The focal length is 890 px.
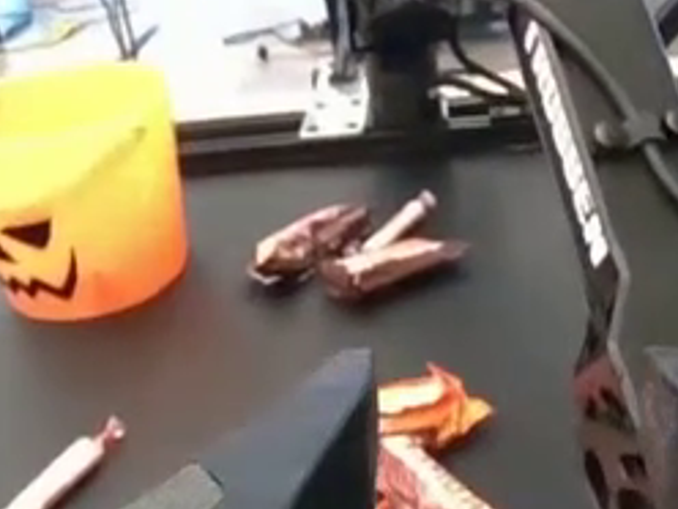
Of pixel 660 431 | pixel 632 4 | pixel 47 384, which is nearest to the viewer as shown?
pixel 660 431

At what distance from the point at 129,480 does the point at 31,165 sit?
17.6 cm

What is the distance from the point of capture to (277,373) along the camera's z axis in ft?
1.51

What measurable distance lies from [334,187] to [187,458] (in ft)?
0.93

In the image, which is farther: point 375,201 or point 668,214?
point 375,201

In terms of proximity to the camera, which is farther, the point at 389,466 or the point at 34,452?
the point at 34,452

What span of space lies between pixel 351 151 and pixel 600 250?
17.27 inches

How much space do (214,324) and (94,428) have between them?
0.309ft

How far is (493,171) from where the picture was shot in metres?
0.64

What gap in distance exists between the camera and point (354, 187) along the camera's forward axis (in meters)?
0.65

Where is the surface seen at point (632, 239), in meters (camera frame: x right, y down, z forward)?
(0.088, -0.004, 0.259)

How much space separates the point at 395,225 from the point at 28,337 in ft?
0.74

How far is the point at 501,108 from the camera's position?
69.7 cm

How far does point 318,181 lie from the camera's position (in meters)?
0.66

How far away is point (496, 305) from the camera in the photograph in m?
0.48

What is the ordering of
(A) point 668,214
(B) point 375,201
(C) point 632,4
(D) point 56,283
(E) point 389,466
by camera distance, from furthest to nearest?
(B) point 375,201 → (D) point 56,283 → (E) point 389,466 → (C) point 632,4 → (A) point 668,214

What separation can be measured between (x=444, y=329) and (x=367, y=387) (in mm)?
382

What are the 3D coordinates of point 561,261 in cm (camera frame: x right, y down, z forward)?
(13.3, 0.4, 51.6)

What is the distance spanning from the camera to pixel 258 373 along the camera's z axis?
0.46 meters

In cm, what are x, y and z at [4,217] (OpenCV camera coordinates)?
(-18.0, -2.0, 49.8)

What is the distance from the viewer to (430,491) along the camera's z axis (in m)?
0.34

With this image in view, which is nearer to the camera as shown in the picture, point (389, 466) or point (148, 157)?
point (389, 466)

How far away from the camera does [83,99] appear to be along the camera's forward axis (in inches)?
23.36
